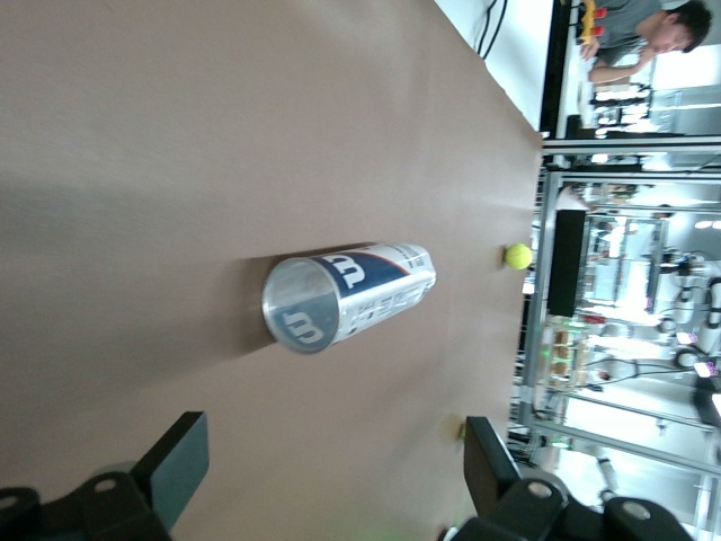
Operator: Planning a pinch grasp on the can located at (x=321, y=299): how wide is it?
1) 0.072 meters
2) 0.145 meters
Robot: 1) 0.072 meters
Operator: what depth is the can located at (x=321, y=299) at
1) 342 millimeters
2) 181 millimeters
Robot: 1) 342 millimeters
